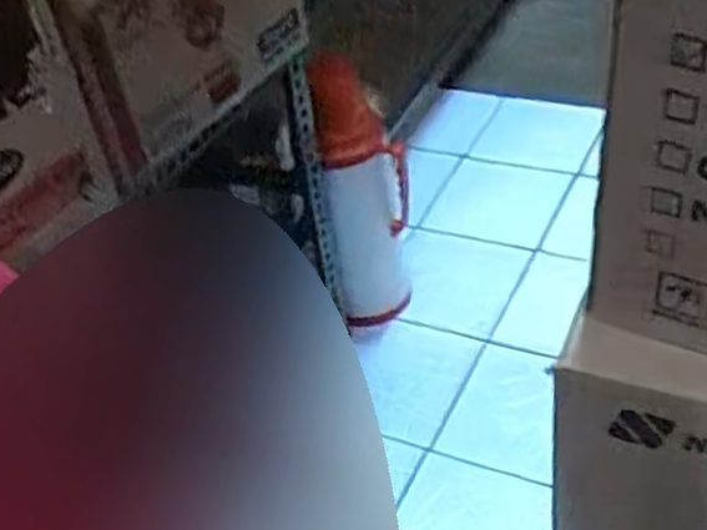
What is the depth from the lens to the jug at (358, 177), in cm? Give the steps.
Opposite edges: (342, 53), (381, 333)
Real size across the line of sight: about 37.3 cm
Apparent size = sqrt((381 - 342)^2 + (333 - 53)^2) = 283 px
Focal length: about 930 px
Distance from the camera = focal length * real size / apparent size = 930 * 37.3 / 283 = 122.6 cm
